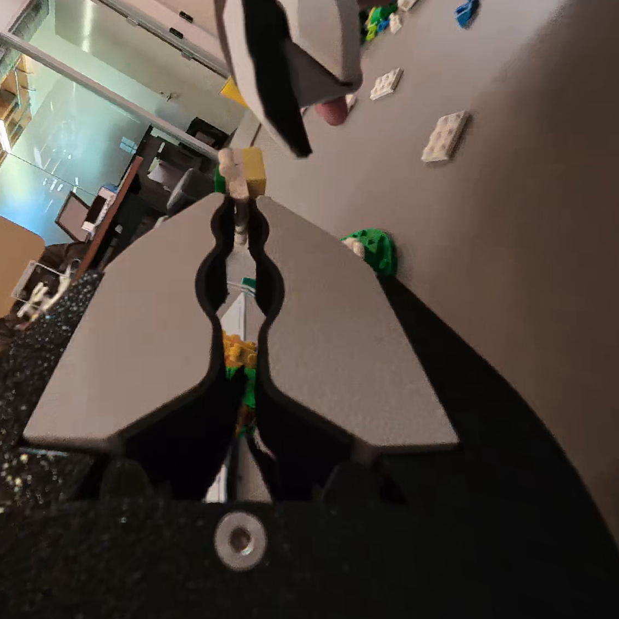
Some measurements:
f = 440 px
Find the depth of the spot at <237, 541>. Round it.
About 6 cm
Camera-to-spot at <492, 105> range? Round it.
About 20 cm
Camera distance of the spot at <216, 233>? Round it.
About 11 cm
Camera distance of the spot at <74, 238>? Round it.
About 253 cm
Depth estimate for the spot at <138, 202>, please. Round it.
About 172 cm
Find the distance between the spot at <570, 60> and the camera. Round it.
About 17 cm
